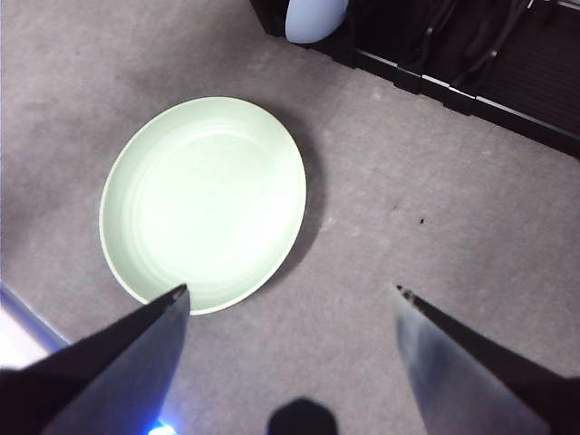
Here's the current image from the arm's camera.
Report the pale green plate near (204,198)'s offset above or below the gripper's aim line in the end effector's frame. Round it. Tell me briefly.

The gripper should go 5 cm down.

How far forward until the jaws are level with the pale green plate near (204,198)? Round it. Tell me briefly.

Still 25 cm.

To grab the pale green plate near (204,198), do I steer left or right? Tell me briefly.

That's left.

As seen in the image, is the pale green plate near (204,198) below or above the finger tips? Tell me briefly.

The pale green plate near (204,198) appears above the finger tips in the image.

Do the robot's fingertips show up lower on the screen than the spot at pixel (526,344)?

No.

